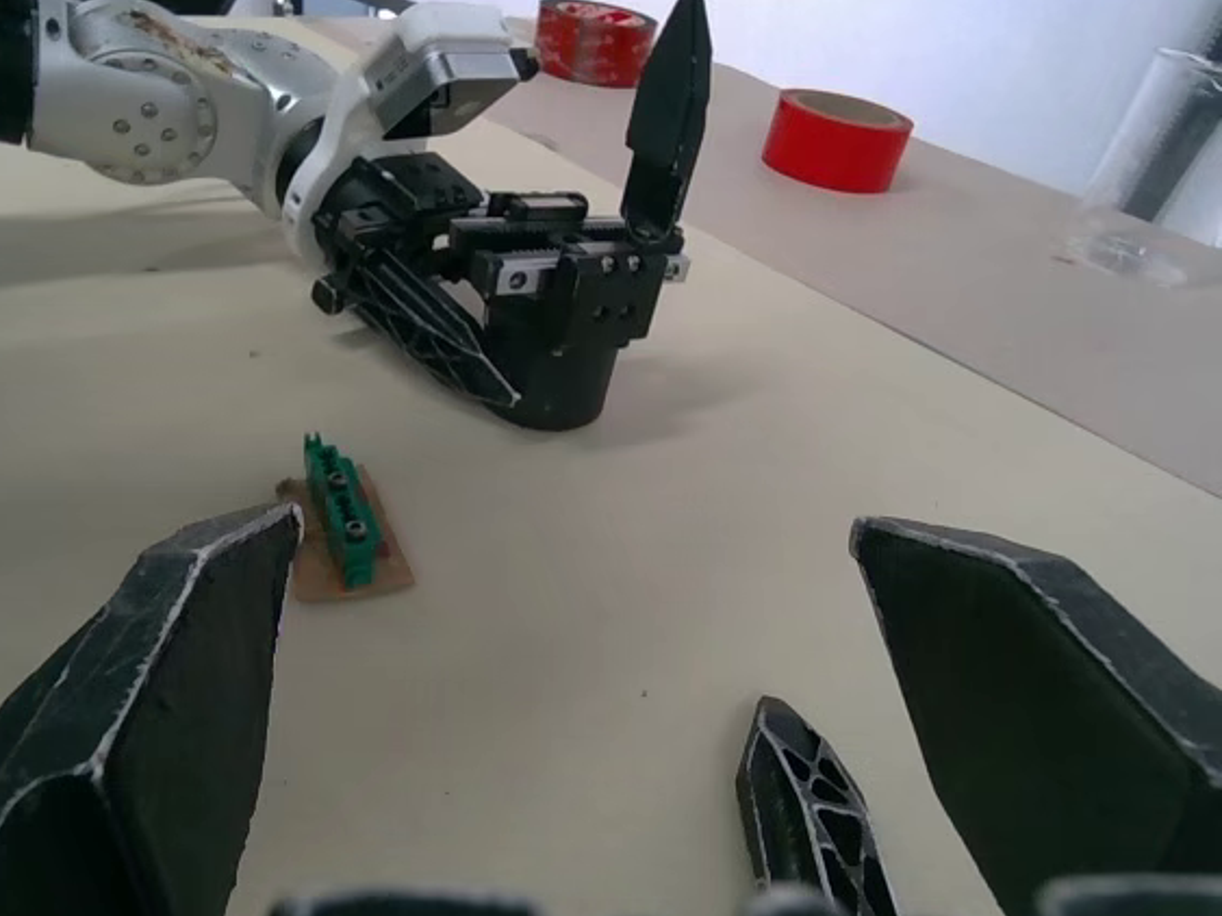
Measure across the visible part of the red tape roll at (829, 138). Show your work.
Actual size ~ 9.1 cm
Opposite edges: (771, 121), (898, 160)
Apparent size = sqrt((898 - 771)**2 + (160 - 121)**2) = 133 px
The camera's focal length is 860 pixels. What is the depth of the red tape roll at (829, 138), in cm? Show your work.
Depth = focal length * actual size / apparent size = 860 * 9.1 / 133 = 58.8 cm
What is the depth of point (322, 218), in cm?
30.1
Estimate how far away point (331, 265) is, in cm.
31.0
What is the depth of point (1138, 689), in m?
0.062
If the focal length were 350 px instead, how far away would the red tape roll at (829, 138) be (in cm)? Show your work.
Depth = focal length * actual size / apparent size = 350 * 9.1 / 133 = 23.9 cm
